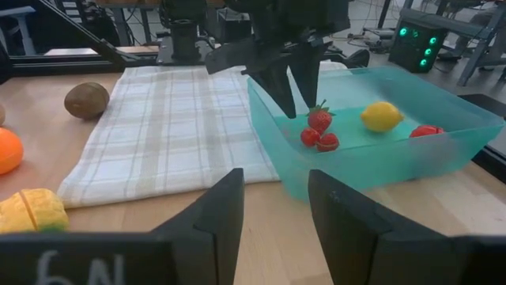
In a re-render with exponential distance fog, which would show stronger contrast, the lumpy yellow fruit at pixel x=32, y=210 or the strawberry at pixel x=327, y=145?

the lumpy yellow fruit

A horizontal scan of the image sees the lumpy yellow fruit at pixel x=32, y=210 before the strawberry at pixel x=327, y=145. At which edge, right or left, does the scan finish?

right

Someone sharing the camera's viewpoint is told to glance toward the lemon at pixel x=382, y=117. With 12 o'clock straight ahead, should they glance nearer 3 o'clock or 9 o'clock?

3 o'clock

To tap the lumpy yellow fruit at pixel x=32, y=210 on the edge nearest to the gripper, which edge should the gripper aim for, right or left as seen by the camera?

right

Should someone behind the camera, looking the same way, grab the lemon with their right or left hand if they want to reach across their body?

left

